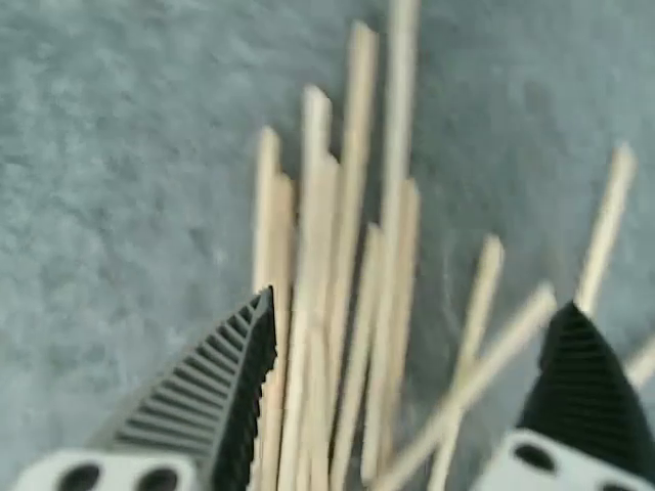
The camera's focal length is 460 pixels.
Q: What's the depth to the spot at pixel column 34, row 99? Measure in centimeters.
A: Depth: 15.3 centimeters.
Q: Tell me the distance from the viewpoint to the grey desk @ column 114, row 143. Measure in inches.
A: 6.2 inches.
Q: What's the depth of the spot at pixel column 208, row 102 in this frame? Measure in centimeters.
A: About 15.5 centimeters.
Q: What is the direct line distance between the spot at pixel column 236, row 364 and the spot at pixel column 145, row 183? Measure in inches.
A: That's roughly 3.5 inches.
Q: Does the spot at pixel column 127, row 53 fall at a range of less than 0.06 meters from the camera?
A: No
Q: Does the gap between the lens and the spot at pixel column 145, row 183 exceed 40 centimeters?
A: No
